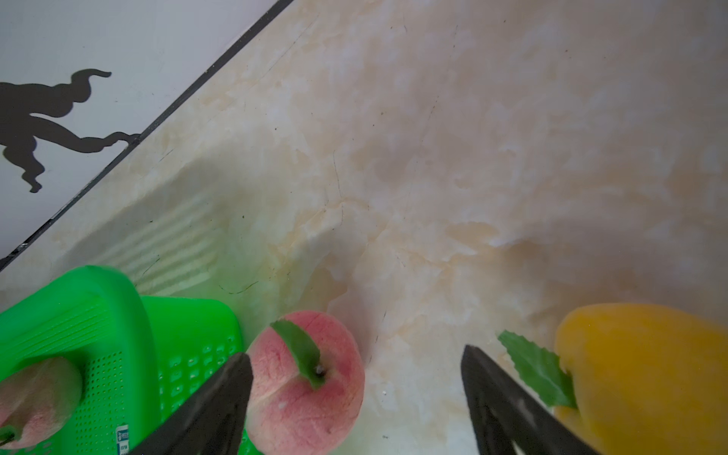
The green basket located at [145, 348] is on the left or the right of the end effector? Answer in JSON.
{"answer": "left"}
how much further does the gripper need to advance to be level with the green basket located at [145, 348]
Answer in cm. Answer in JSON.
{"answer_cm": 2.5}
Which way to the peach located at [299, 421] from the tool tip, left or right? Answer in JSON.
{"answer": "left"}
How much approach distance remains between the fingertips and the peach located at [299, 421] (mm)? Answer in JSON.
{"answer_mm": 6}
